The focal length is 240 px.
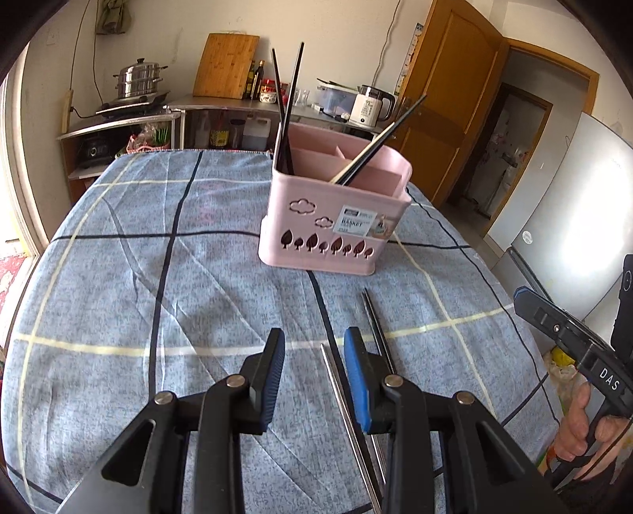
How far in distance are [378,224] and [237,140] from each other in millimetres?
1362

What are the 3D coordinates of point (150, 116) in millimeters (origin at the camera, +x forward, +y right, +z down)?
(717, -707, -680)

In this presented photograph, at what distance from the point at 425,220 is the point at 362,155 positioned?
302 mm

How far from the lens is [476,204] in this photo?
9.917 ft

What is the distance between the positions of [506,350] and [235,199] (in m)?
0.464

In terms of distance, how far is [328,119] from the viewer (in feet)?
3.394

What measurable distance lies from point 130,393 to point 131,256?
155 millimetres

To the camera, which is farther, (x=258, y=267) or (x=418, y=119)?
(x=418, y=119)

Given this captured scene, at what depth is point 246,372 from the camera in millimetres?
84

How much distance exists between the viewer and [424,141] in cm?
131.4

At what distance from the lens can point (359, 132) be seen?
1.419 m

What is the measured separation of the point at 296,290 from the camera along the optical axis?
0.250 meters

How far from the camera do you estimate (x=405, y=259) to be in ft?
1.119

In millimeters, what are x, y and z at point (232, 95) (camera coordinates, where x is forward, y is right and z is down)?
(1077, -464, -1016)

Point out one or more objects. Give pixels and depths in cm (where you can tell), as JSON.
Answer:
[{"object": "pink utensil basket", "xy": [317, 233], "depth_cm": 25.1}, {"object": "fridge", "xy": [574, 222]}, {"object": "cutting board", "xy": [226, 65]}, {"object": "silvery chopstick", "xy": [336, 392], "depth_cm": 18.4}, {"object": "steamer pot", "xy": [139, 81]}]

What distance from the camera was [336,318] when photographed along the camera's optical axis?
239 mm

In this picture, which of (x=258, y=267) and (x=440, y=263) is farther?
(x=440, y=263)

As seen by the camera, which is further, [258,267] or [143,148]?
[143,148]
